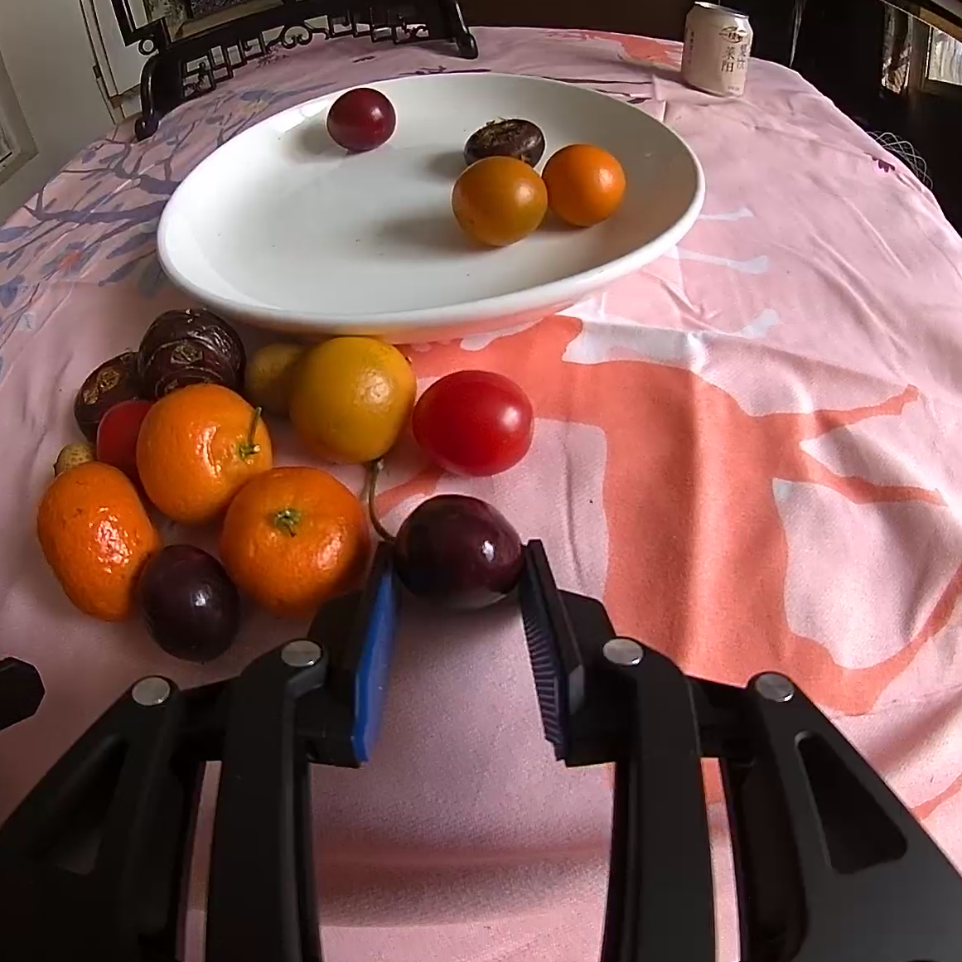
Q: How far from the camera would you say the red cherry tomato near (471, 420) is?
A: 0.132 m.
Q: What's the actual width across the red cherry tomato near (471, 420)?
A: 0.032 m or so.
Q: What's the depth of the dark brown fruit near (518, 139) in this frame?
A: The depth is 0.219 m.
Q: Which lies at the greater depth: the dark round fruit near (186, 592) or the white plate?
A: The white plate.
